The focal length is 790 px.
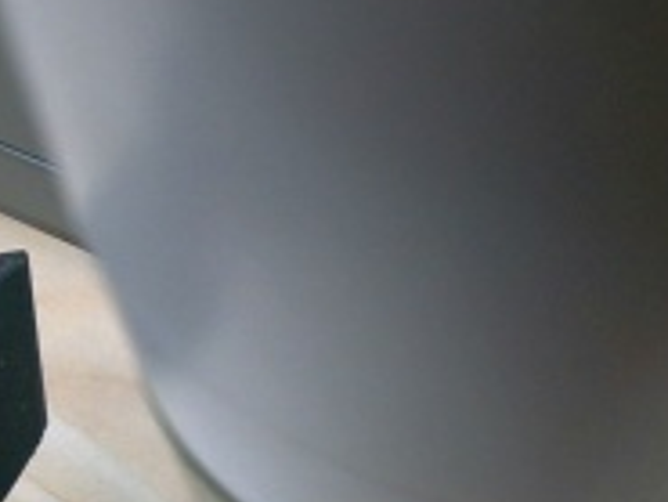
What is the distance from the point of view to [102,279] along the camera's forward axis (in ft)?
0.503

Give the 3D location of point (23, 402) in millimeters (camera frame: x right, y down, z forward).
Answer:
(-33, 16, 84)

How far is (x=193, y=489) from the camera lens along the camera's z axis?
129 mm

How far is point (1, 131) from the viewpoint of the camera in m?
0.142

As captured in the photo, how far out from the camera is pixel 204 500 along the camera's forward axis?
125mm

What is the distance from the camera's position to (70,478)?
13.4cm

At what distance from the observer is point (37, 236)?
0.549ft

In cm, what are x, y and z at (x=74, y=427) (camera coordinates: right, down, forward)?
(-4.6, 3.1, 13.9)

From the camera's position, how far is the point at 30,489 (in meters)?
0.132

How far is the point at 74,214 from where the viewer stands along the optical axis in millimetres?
137

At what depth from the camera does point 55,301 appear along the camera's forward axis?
0.513 feet
